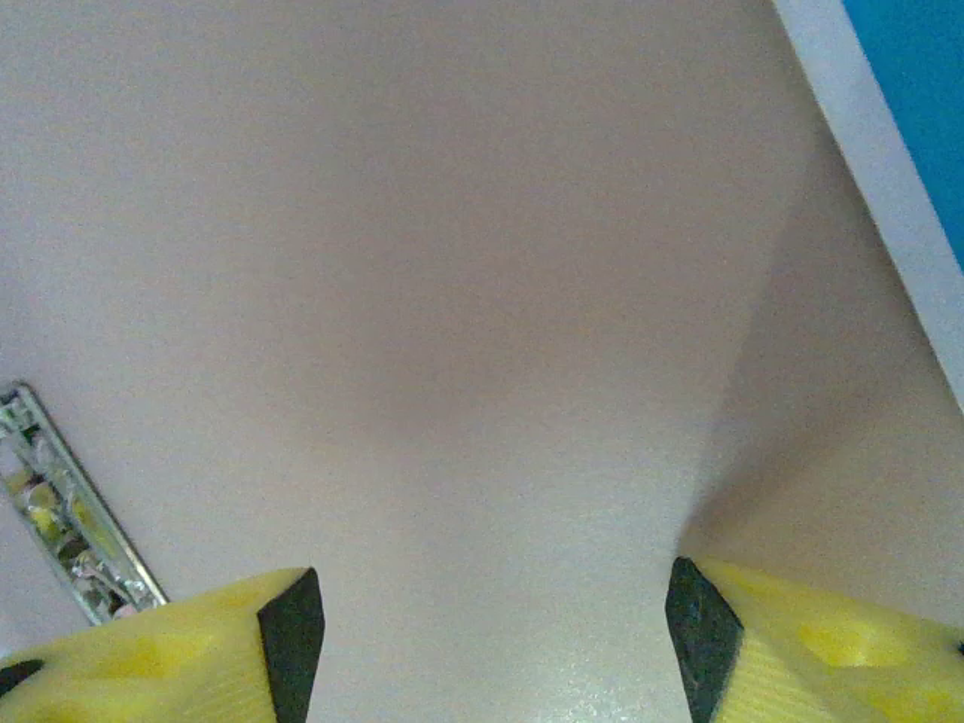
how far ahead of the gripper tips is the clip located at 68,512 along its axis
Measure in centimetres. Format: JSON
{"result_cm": 8}
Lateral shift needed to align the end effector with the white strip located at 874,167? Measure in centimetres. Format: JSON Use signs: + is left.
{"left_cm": -4}
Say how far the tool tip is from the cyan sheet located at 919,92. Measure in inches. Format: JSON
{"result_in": 3}
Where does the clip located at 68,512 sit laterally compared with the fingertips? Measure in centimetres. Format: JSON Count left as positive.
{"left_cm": 13}
